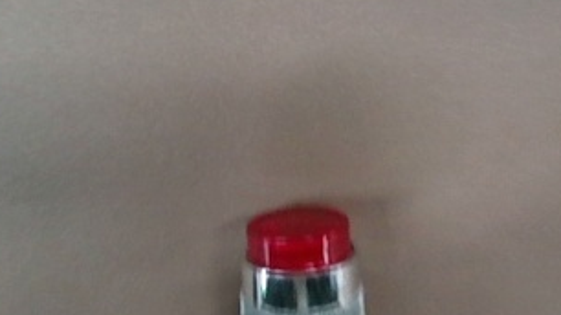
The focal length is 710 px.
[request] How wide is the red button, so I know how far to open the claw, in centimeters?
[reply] Roughly 2.2 centimeters.
